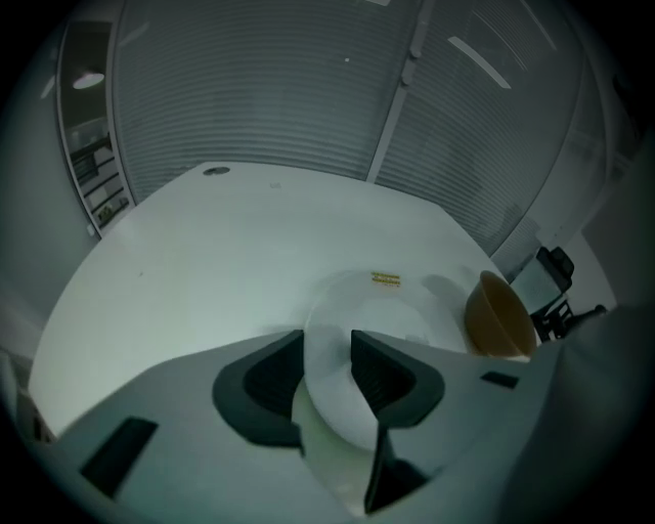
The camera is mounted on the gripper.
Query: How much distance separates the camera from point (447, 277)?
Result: 19.7 centimetres or so.
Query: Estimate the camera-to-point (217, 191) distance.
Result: It's roughly 22.9 centimetres from the lens.
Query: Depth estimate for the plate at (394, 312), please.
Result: Approximately 13.1 centimetres.
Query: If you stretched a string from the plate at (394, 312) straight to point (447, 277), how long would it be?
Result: The distance is about 13.7 centimetres.
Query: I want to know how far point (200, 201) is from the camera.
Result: Somewhere near 20.2 centimetres.
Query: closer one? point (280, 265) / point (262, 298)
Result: Point (262, 298) is closer.
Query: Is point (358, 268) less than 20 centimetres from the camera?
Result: Yes
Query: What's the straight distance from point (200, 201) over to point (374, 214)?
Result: About 30.8 centimetres.
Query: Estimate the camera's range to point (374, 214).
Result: Around 28.2 centimetres.
